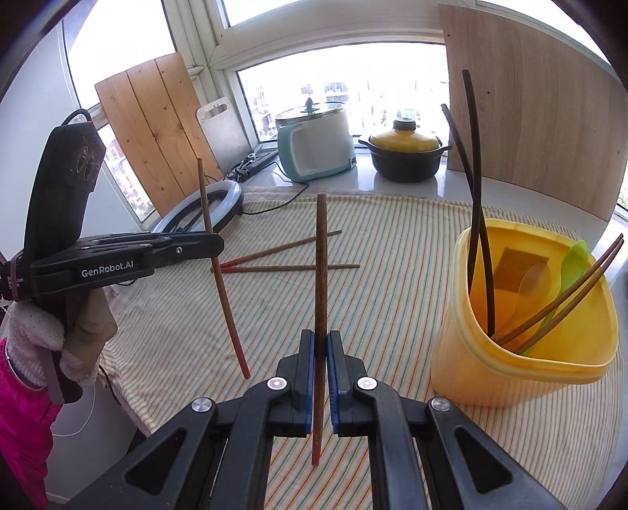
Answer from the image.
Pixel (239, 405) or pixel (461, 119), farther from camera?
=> It's pixel (461, 119).
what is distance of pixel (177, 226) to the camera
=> 52.0 cm, roughly.
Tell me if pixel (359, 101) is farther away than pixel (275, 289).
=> yes
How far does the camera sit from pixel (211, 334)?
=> Close to 29.3 cm.
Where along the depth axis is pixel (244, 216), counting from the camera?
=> 46.2 cm from the camera.
